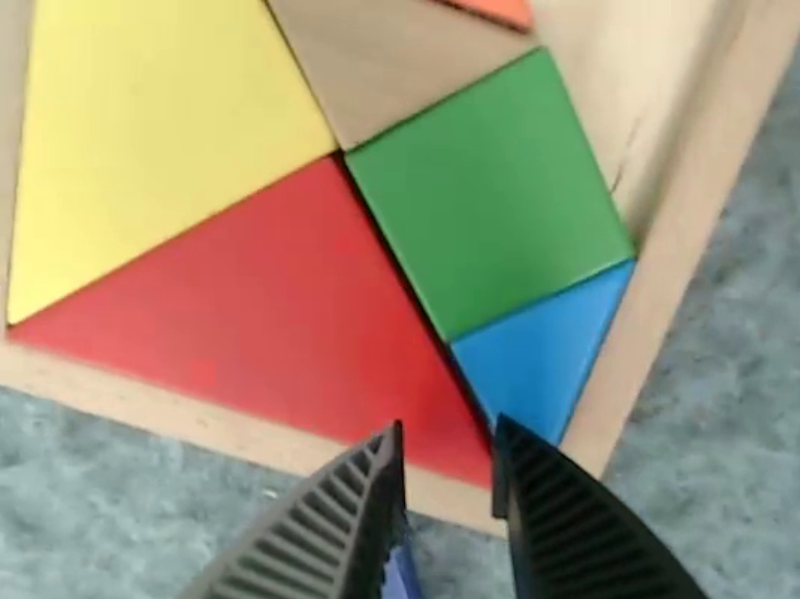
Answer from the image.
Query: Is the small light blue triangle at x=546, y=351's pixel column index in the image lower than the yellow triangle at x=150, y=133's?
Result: no
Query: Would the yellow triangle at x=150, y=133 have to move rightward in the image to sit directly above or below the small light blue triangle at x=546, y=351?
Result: yes
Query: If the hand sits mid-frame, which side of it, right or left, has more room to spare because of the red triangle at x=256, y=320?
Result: right
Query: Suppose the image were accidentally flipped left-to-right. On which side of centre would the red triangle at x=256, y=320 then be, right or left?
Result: right
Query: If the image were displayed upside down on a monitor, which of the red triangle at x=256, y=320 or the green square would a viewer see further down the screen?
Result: the green square
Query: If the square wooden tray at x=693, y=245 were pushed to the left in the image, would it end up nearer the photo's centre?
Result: yes
